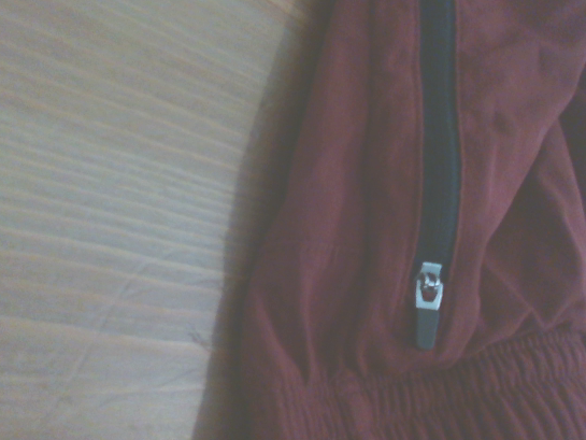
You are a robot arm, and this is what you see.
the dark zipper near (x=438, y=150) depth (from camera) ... 17 cm
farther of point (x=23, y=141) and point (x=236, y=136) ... point (x=236, y=136)
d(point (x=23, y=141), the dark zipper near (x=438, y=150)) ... 10 cm
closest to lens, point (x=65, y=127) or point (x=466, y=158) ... point (x=65, y=127)
